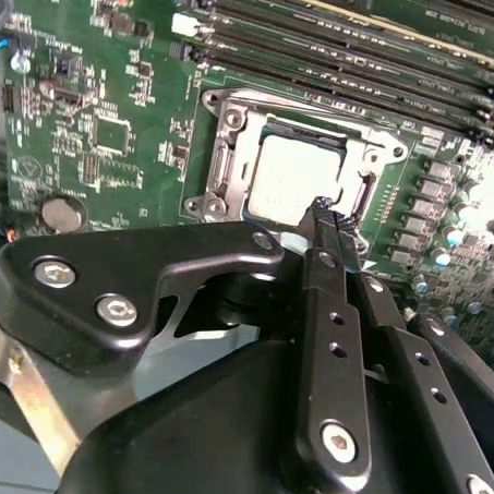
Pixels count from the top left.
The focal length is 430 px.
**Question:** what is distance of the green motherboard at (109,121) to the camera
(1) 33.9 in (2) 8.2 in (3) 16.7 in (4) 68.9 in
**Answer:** 2

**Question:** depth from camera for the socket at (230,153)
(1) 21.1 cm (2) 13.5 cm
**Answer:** 1

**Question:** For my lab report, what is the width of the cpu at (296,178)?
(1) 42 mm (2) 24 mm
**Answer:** 1

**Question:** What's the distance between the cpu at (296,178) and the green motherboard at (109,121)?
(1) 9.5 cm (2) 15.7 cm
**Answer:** 1

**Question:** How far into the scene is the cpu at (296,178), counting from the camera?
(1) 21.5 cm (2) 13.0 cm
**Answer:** 1

